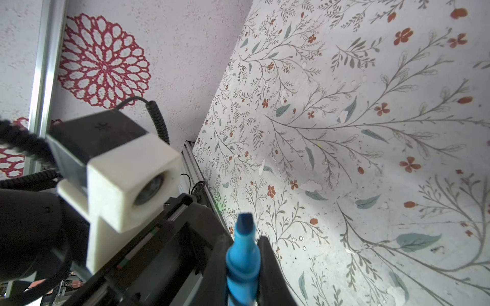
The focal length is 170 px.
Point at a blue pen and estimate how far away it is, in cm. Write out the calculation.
Pixel: (244, 252)
Edges: (225, 259), (260, 259)
Size in pixels = 260 - 225 = 35 px
Actual size: about 1.4 cm
Distance from the camera = focal length * actual size / size in pixels = 170 * 1.4 / 35 = 6.8 cm
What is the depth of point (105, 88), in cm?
46.2
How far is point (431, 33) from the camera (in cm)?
17.4
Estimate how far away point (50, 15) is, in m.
0.344
